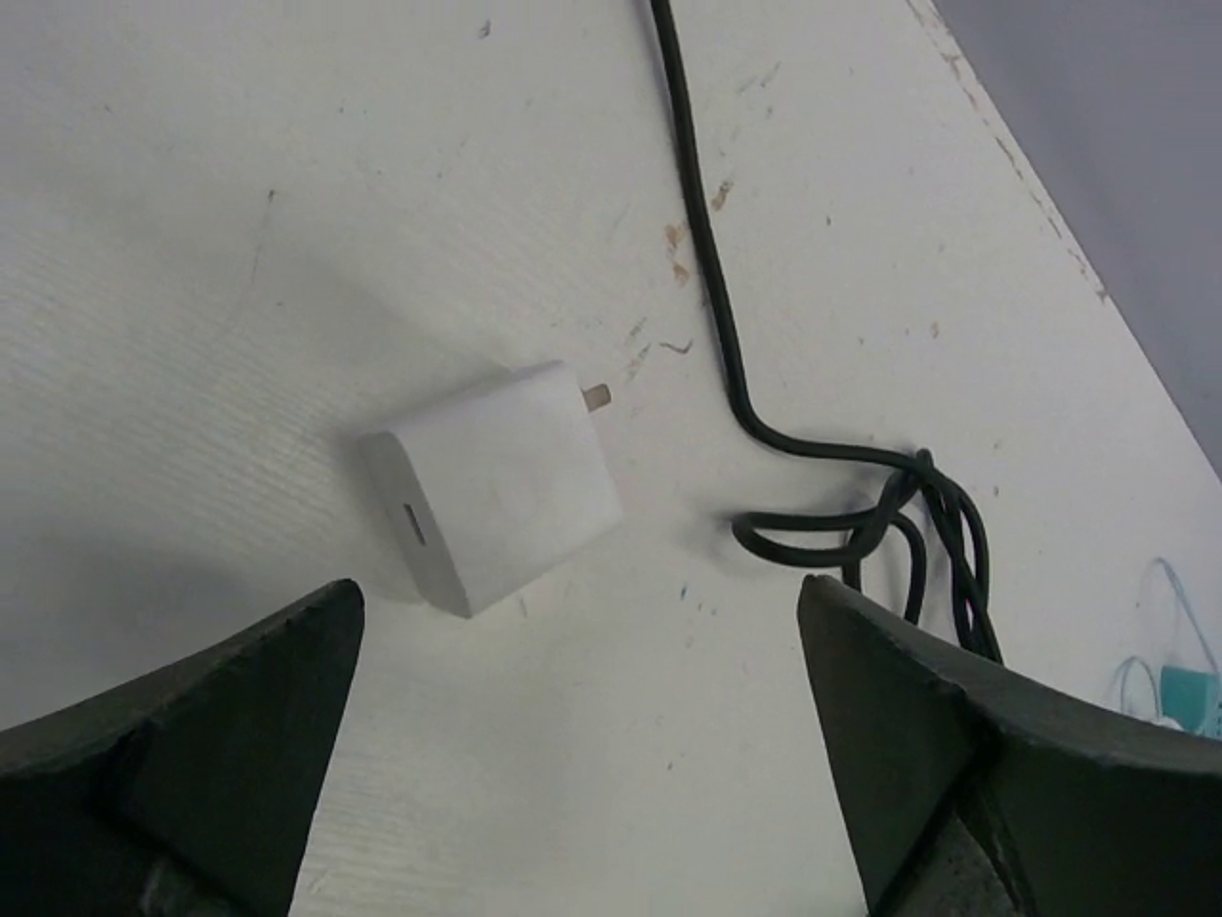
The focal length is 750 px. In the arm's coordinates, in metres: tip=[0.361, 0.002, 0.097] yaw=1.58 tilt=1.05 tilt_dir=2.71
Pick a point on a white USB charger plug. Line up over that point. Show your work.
White USB charger plug: at (493, 486)
Where the gripper would land: (466, 570)
Offset right in the picture ≈ 0.008 m
Offset up in the picture ≈ 0.022 m
Picture right, in the arm's axes = (cos(yaw), sin(yaw)) = (cos(1.58), sin(1.58)) = (-0.009, 1.000)
Picture up, in the arm's axes = (-sin(yaw), cos(yaw)) = (-1.000, -0.009)
Move = offset right · picture right + offset up · picture up = 0.008 · (-0.009, 1.000) + 0.022 · (-1.000, -0.009) = (-0.022, 0.008) m
Goal = tip + move = (0.361, 0.002) + (-0.022, 0.008) = (0.339, 0.010) m
Distance to move = √((-0.022)² + 0.008²) = 0.023 m
Lined up already (within 0.02 m)? 0.023 ≥ 0.02, so no
